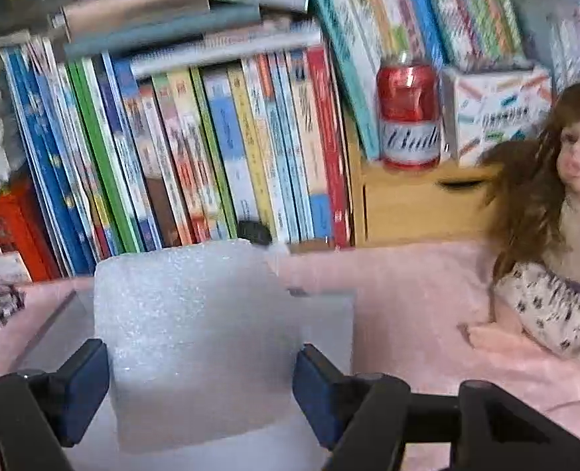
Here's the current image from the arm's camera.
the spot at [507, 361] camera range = 15.2 inches
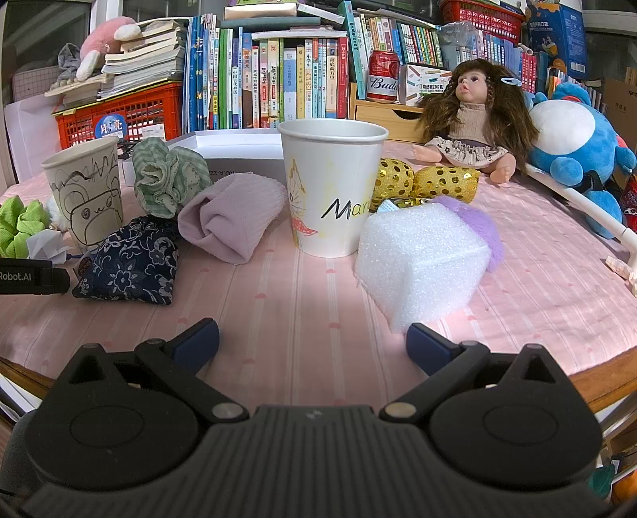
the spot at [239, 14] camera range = 18.7 inches
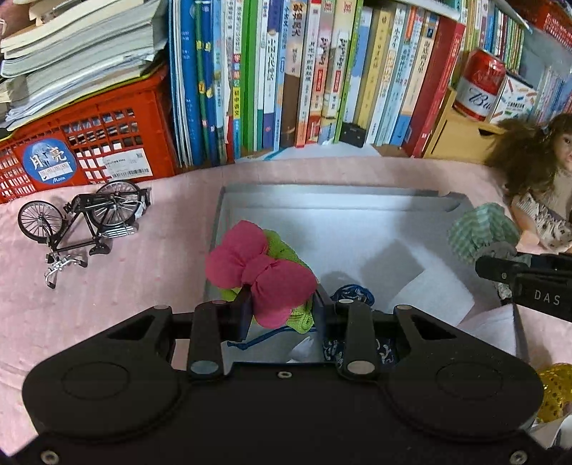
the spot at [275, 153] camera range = 14.2 inches
